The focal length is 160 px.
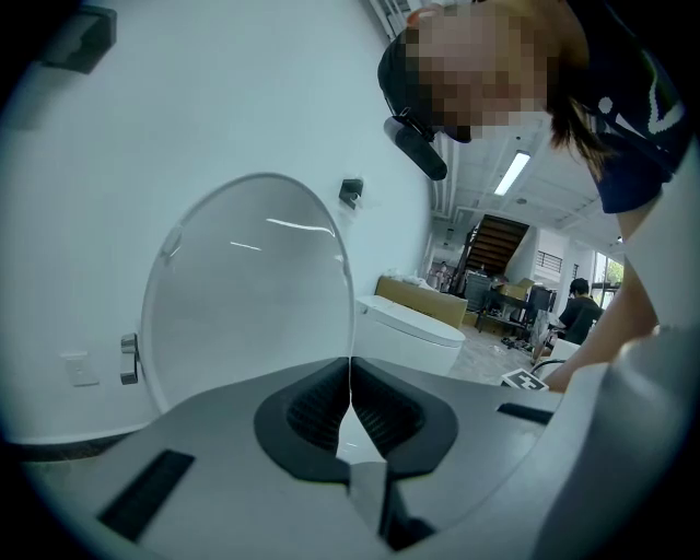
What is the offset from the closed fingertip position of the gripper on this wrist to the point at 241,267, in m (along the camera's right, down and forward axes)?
(-0.153, -0.067, 0.087)

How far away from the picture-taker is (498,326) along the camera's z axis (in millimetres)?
2884

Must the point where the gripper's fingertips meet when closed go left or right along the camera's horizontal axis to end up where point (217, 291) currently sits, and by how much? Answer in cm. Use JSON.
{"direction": "left", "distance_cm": 16.9}

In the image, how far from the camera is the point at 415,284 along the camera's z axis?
4.989 ft

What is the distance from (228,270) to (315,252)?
0.15 meters

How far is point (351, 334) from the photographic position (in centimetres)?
38.0

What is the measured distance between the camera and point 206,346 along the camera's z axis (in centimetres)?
15.4

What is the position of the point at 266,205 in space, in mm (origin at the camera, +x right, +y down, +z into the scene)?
(-120, -104, 211)

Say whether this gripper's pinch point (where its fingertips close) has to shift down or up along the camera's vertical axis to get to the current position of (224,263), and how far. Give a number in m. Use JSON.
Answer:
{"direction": "up", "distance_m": 0.071}

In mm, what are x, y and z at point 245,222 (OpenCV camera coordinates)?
(-138, -73, 192)

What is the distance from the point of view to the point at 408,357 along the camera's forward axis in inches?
34.16

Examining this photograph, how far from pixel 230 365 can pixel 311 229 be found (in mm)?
251

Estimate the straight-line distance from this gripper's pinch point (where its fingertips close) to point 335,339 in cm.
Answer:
26.2

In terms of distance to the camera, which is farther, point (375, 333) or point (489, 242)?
point (489, 242)

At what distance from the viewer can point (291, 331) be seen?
0.27 metres

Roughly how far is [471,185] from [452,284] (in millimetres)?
2900

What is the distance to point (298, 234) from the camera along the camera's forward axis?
0.27m

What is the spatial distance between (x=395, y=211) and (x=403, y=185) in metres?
0.35

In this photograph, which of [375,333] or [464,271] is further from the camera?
[464,271]

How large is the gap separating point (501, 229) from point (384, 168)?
4.66m

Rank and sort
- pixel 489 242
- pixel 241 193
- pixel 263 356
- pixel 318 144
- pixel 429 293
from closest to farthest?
pixel 241 193 → pixel 263 356 → pixel 318 144 → pixel 429 293 → pixel 489 242

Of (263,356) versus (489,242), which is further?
(489,242)

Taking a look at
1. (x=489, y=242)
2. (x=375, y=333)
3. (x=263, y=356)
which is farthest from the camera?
(x=489, y=242)

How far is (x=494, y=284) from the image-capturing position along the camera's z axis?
3.12 metres

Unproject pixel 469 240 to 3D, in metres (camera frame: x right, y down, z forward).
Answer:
(3.637, -1.136, 4.322)

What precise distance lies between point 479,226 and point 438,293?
4.19m

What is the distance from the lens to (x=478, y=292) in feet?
10.71
